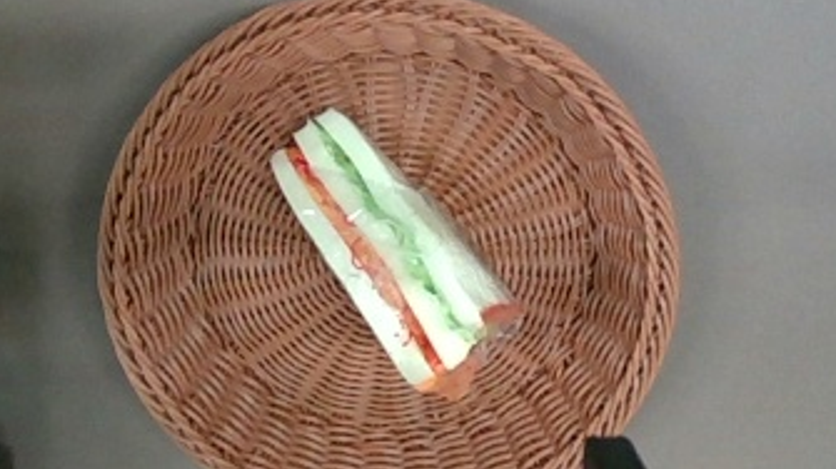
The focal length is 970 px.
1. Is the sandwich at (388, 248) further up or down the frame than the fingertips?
In the frame, the sandwich at (388, 248) appears further up.
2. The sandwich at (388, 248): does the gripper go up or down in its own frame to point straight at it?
It's down in the gripper's frame.
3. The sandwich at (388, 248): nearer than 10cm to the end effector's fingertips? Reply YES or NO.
NO.
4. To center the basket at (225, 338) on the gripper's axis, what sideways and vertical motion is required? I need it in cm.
Move 10.1cm left and 12.7cm down.
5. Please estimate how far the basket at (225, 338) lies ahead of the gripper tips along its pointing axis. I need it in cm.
The basket at (225, 338): 36.4cm.
